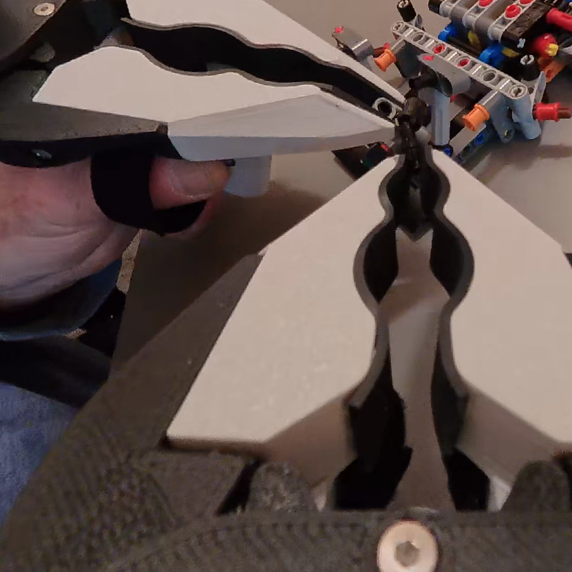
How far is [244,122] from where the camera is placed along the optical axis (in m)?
0.148

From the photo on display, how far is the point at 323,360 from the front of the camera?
77mm

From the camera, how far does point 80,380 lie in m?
0.322

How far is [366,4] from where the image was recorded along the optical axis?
11.22 inches

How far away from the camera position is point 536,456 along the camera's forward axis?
0.063 meters

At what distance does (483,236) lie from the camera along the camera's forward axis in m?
0.091

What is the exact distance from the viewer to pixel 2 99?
0.534ft

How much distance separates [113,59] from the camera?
0.162m

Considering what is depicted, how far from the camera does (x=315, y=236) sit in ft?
0.326
